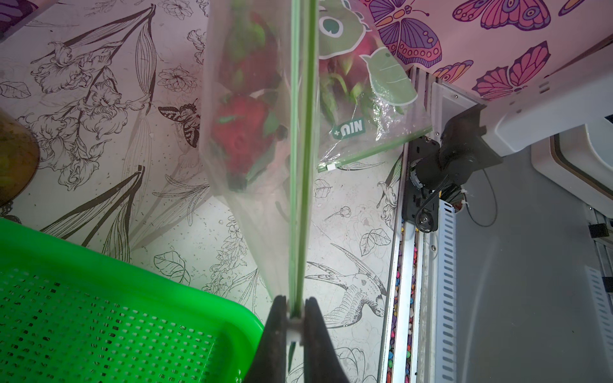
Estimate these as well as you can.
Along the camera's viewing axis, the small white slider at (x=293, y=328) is 3.0 in out.
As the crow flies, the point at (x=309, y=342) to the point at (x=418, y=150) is 19.3 in.
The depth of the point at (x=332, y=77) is 14.4 in.
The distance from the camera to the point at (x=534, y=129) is 10.4 in.
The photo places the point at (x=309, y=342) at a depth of 2.7 in.
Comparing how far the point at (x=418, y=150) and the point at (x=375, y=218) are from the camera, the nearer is the point at (x=375, y=218).
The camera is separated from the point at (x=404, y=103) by 14.7 in.
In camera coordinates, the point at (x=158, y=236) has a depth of 11.8 in.
